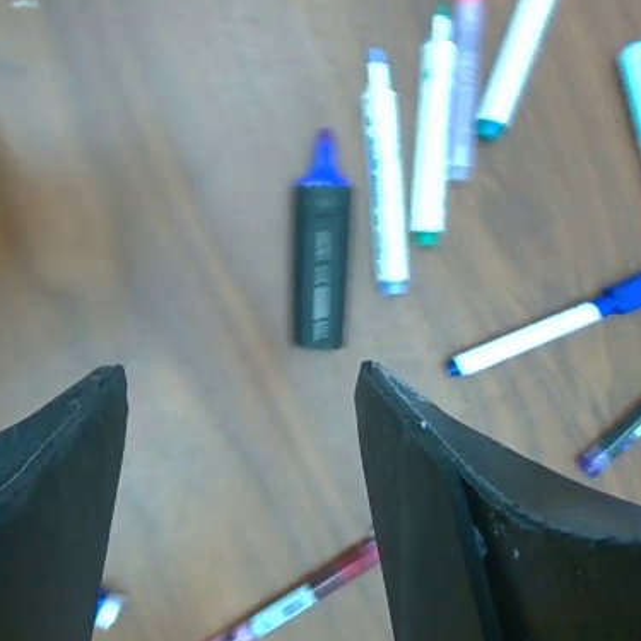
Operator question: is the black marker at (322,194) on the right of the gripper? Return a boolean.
True
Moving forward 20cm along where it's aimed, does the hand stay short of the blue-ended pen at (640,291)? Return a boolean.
False
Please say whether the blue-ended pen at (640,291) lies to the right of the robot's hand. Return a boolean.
True
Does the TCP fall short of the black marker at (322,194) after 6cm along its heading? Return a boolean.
True
